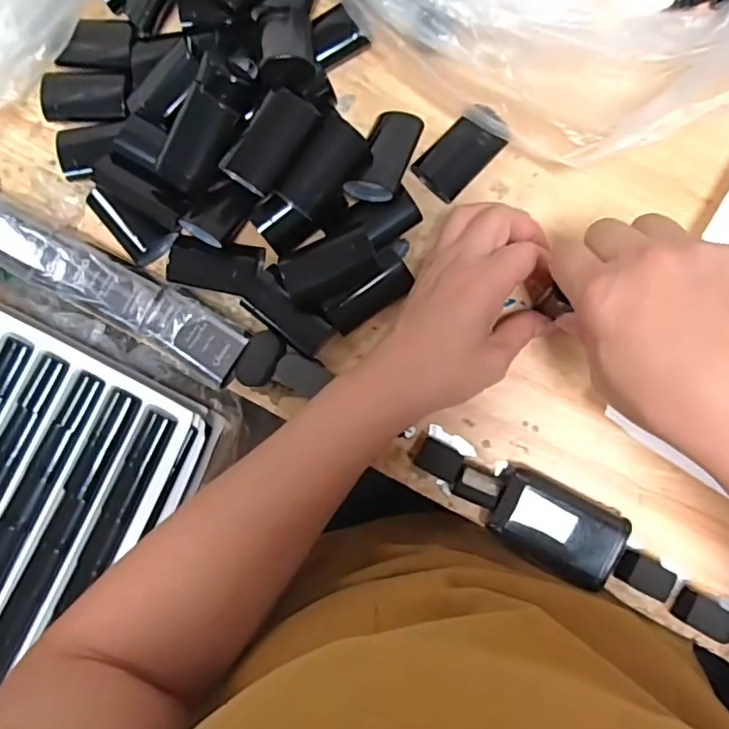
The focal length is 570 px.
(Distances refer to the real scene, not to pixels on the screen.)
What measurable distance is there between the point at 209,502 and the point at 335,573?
0.095m

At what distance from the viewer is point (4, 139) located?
405mm

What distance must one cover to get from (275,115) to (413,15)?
0.102 m

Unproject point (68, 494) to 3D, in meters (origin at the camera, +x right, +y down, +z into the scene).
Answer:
(-0.315, 0.139, 0.607)

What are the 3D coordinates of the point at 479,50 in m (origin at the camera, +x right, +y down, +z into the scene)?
(0.068, -0.186, 0.339)

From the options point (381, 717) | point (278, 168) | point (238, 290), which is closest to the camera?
point (381, 717)

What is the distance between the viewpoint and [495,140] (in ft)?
1.198

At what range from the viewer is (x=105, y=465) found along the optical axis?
0.607 meters

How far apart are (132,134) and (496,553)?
1.126 feet

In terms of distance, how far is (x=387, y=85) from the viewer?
37.6cm

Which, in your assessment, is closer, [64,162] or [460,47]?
[460,47]

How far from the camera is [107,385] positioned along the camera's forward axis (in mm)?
613

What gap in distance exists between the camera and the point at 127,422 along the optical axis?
1.998ft

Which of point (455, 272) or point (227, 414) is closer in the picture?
point (455, 272)

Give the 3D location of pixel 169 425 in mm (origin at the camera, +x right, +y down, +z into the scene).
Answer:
(-207, 64, 604)

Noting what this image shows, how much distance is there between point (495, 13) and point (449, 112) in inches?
2.31

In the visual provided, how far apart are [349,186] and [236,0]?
0.137m

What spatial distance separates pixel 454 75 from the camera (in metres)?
0.344

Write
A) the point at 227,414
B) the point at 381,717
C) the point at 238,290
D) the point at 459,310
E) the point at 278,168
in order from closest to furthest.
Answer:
the point at 381,717 → the point at 459,310 → the point at 278,168 → the point at 238,290 → the point at 227,414

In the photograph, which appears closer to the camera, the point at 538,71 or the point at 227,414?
the point at 538,71

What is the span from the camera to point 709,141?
14.17 inches

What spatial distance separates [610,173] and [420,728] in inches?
13.14

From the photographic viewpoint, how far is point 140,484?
0.600m
